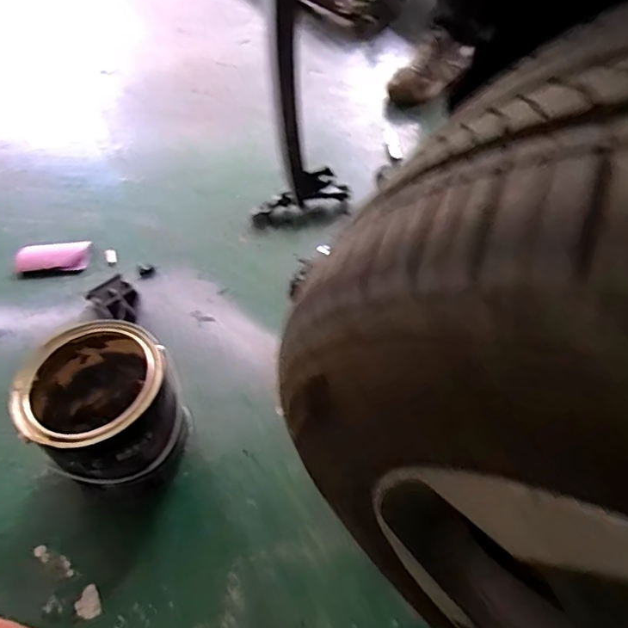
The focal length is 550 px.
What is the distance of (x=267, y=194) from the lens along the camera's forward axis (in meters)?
1.00

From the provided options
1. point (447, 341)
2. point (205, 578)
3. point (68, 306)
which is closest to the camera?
point (447, 341)

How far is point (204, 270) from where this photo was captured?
3.066 ft

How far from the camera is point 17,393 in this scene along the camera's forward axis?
0.60 m

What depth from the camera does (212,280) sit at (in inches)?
36.22

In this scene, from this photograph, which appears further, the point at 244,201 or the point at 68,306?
the point at 244,201

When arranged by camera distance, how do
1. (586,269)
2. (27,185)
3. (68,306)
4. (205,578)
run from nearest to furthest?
1. (586,269)
2. (205,578)
3. (68,306)
4. (27,185)

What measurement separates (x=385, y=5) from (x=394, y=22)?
8.8cm

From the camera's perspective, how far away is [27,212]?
1044mm

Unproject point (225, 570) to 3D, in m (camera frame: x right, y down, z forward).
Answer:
(-0.099, 0.287, 0.637)

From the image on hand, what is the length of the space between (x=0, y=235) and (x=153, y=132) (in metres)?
0.38

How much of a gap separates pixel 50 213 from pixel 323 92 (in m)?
0.63

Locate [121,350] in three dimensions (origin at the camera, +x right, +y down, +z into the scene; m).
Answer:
(-0.246, 0.046, 0.714)

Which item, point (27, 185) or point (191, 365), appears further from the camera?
point (27, 185)

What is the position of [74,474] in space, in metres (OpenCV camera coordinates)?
(-0.256, 0.170, 0.603)

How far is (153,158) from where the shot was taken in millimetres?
1140

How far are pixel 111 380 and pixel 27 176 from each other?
59.2cm

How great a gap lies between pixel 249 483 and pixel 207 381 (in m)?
0.16

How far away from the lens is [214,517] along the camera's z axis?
2.231ft

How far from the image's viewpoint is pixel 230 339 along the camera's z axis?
33.36 inches

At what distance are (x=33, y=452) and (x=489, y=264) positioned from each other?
2.409ft

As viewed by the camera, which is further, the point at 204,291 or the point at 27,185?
the point at 27,185

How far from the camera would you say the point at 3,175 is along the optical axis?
112.7 cm
